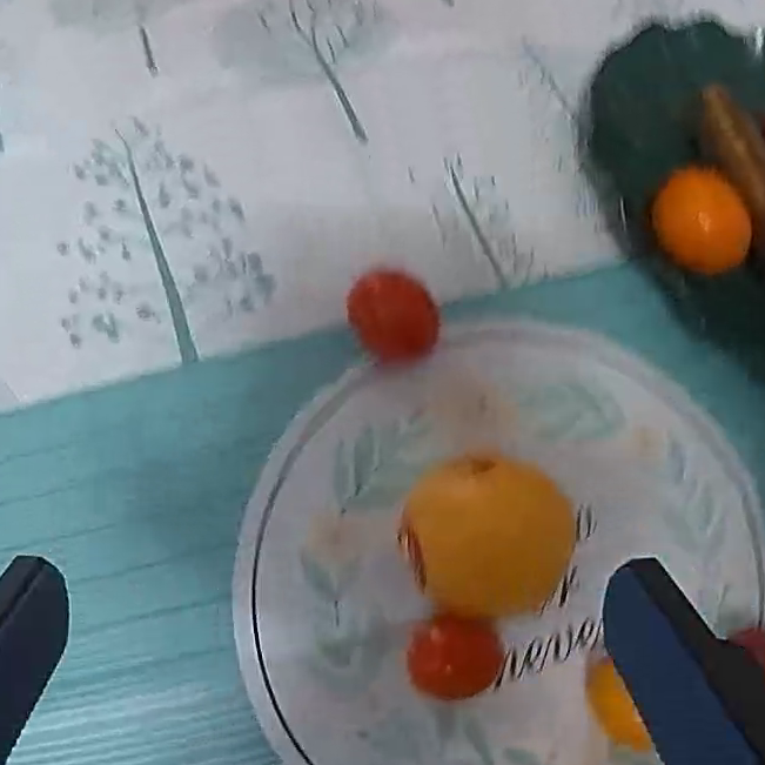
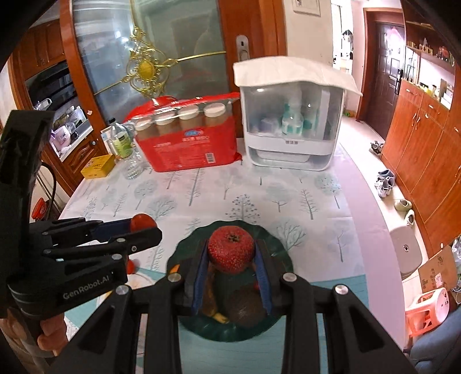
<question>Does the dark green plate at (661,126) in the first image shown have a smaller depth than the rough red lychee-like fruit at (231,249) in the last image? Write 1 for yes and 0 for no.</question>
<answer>0</answer>
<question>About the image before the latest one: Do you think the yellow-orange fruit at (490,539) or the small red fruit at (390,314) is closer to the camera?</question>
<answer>The yellow-orange fruit.</answer>
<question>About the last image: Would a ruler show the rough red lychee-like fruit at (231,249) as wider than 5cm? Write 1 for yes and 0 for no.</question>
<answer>0</answer>
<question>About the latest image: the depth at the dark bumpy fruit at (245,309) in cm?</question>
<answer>22.3cm.</answer>
